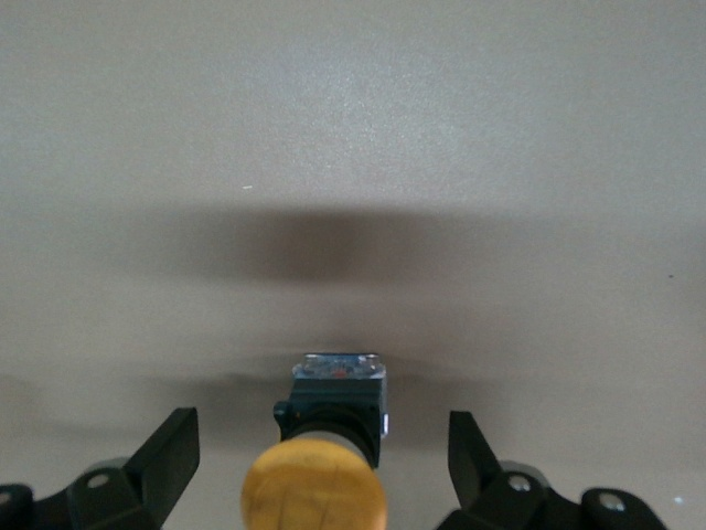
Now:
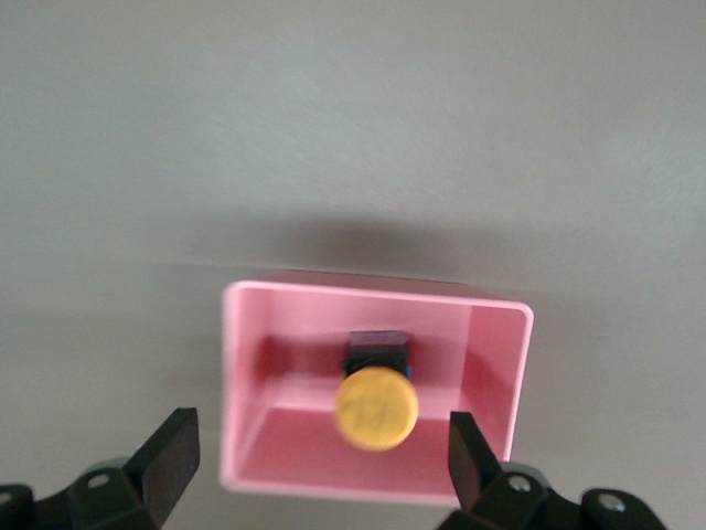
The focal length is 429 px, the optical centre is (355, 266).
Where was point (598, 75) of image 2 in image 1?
out of view
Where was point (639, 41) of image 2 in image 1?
out of view
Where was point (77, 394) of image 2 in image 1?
[608, 422]
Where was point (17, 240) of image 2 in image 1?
[563, 191]
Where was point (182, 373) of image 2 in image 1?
out of view
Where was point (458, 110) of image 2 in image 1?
out of view
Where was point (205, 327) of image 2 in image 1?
out of view
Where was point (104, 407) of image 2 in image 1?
[643, 440]
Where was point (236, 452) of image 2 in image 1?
out of view
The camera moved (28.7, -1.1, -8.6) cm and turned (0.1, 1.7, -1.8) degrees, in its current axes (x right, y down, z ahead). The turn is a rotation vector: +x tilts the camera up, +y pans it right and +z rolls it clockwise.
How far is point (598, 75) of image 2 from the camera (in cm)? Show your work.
Same point in image 1: out of view, so can't triangulate
Depth: about 24.8 cm
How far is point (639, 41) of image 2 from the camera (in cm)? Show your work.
Same point in image 1: out of view, so can't triangulate
Depth: about 24.5 cm
